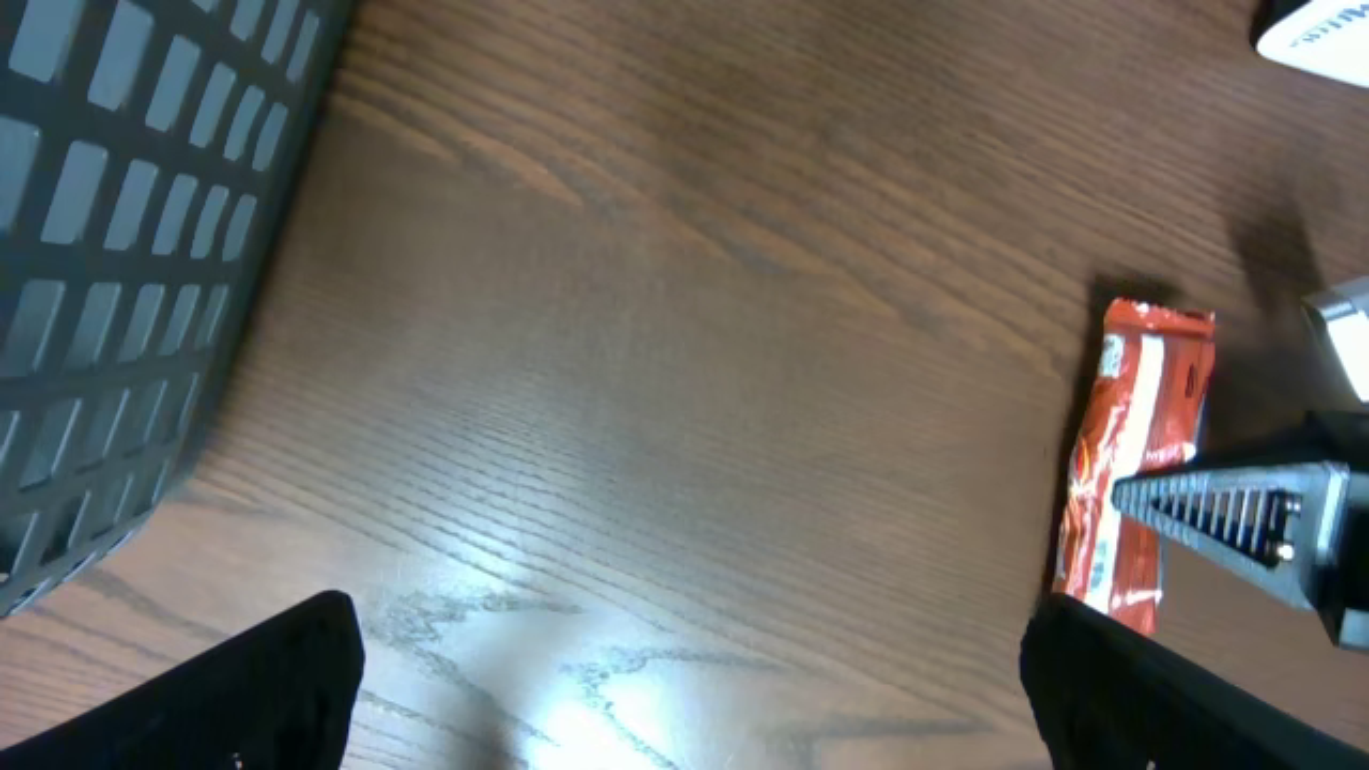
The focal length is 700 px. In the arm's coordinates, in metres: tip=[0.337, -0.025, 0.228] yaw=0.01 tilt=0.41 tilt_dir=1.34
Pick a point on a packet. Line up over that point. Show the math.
Packet: pixel (1139, 430)
Going straight down, the gripper lands at: (635, 427)
Gap right in the image ≈ 0.236 m
Gap up in the image ≈ 0.001 m
Image right, in the arm's axes = (cos(yaw), sin(yaw)) = (cos(0.01), sin(0.01)) = (1.000, 0.010)
Image up, in the arm's axes = (-sin(yaw), cos(yaw)) = (-0.010, 1.000)
Move = gap right × image right + gap up × image up = 0.236 × (1.000, 0.010) + 0.001 × (-0.010, 1.000) = (0.236, 0.003) m
Target = tip + move = (0.337, -0.025) + (0.236, 0.003) = (0.573, -0.022) m
Distance to move = √(0.236² + 0.003²) = 0.236 m
Lined up already (within 0.02 m)? 0.236 ≥ 0.02, so no
